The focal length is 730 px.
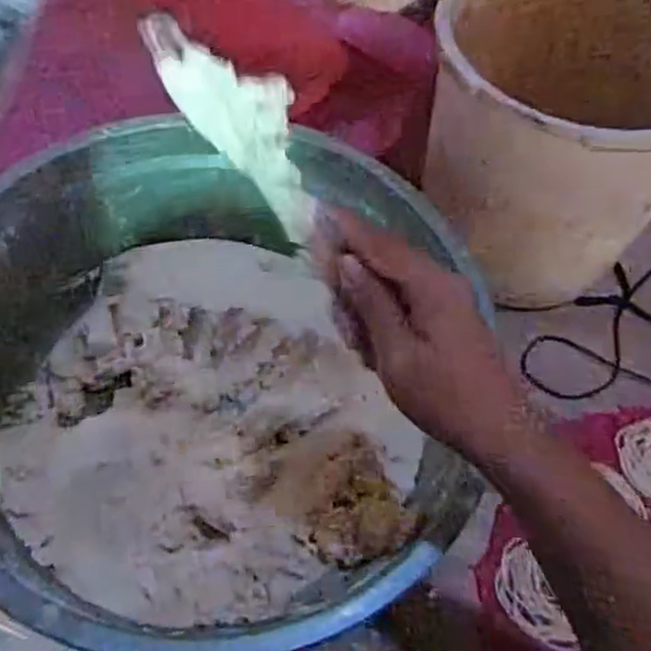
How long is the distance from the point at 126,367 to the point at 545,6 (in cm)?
48.8

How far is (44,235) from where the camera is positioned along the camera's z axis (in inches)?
23.52

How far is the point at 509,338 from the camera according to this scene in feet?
2.325

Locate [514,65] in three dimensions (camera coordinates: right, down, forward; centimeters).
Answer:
(16.8, -23.8, 69.4)

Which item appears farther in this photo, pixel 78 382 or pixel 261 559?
pixel 78 382

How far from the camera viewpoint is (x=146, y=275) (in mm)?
714

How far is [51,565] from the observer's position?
1.718ft

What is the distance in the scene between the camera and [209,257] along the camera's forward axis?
73.9 centimetres

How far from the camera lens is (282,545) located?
51.2 cm

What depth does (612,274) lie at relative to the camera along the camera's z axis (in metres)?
0.753

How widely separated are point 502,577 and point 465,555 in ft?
0.101

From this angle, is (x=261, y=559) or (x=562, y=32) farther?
(x=562, y=32)

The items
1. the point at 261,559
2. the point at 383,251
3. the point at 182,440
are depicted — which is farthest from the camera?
the point at 182,440

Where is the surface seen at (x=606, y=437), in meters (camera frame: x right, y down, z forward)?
(0.239, 0.096, 0.677)

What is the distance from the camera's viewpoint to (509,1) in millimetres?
660

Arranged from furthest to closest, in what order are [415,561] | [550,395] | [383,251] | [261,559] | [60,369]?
[550,395] > [60,369] > [261,559] > [415,561] > [383,251]

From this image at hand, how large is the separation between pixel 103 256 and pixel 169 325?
96mm

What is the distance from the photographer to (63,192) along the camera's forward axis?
0.595 m

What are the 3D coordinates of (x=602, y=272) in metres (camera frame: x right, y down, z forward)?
(0.264, -0.053, 0.754)

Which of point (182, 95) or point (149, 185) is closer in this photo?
point (182, 95)

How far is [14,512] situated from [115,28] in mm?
673

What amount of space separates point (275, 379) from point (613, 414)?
29.7 centimetres

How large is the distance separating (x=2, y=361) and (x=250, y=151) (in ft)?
1.205
